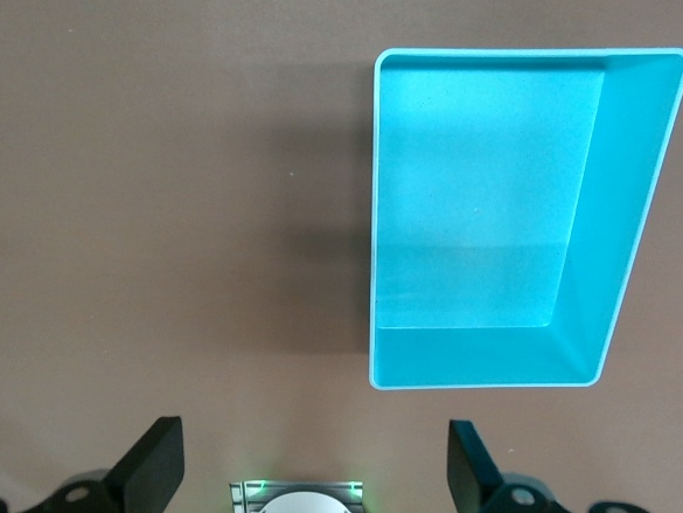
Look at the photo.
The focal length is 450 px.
Q1. Range to point (592, 131)?
A1. From the lens, point (592, 131) is about 45.6 cm away.

Q2. Can the camera see the bin right now? Reply YES or NO.
A2. YES

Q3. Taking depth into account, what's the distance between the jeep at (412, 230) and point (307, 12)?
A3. I don't see the jeep anywhere in the frame.

